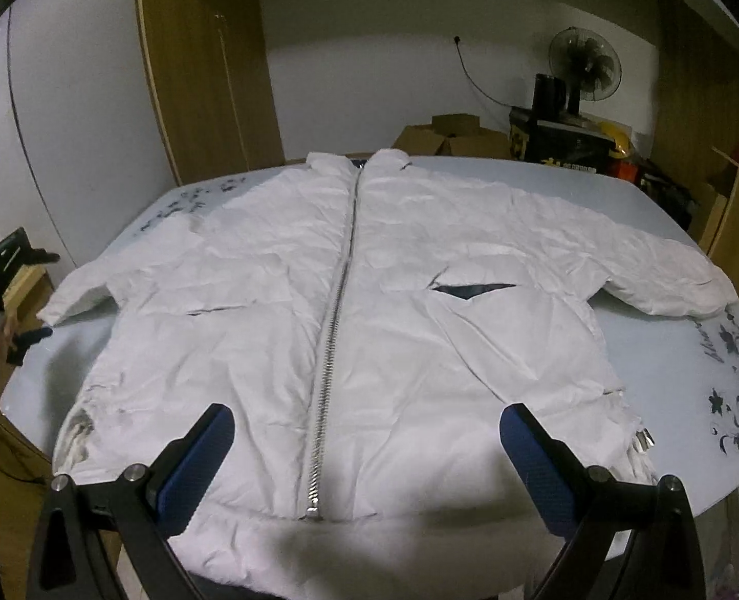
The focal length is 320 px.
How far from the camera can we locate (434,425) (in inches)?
7.54

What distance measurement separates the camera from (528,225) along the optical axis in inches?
15.39

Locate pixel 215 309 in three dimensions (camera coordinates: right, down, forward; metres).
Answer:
(-0.163, 0.008, 0.310)

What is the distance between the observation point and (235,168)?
1.303 metres

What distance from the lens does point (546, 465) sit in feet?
0.237

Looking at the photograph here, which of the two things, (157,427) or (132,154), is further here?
(132,154)

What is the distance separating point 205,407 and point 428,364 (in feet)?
0.564

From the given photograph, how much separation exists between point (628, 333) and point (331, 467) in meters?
0.327

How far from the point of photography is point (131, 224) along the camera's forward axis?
669 millimetres

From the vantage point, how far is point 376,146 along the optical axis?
6.018ft

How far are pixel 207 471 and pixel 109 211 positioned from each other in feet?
2.828

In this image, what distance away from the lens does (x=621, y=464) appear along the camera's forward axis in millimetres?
136

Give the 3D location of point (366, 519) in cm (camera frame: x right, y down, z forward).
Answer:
(-0.2, 13.3, 15.9)

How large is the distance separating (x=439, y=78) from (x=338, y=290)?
1.811m

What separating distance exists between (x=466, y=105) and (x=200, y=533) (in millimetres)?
2081

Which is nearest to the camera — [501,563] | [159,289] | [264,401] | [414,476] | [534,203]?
[501,563]

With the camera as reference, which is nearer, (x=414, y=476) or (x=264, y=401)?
(x=414, y=476)

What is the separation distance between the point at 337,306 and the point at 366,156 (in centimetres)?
181.0

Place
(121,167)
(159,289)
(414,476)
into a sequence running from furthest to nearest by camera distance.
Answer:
(121,167)
(159,289)
(414,476)

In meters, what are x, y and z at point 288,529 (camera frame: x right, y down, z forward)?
(-0.049, 0.138, 0.151)

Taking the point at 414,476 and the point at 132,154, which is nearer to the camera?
the point at 414,476

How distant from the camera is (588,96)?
119.1 cm

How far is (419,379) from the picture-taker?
22.0 centimetres
